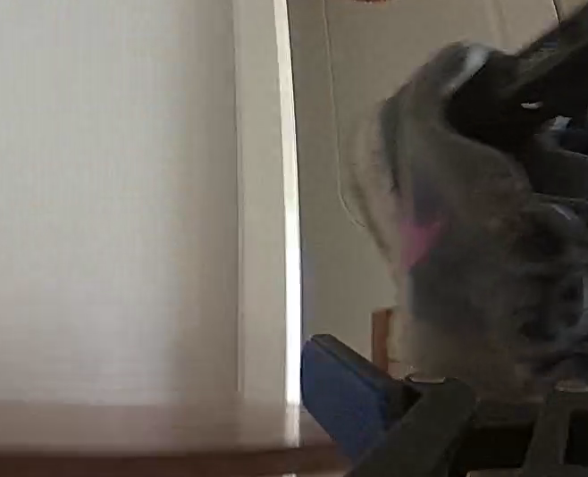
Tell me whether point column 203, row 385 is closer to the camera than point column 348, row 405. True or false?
false
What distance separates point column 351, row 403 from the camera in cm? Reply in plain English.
Roughly 12.1 centimetres from the viewpoint.
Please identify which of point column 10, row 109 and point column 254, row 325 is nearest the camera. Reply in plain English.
Should be point column 10, row 109.
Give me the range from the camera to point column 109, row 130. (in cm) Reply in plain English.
Point column 109, row 130 sits about 63.6 centimetres away.
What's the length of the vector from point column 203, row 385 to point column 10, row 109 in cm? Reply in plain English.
33.0 centimetres
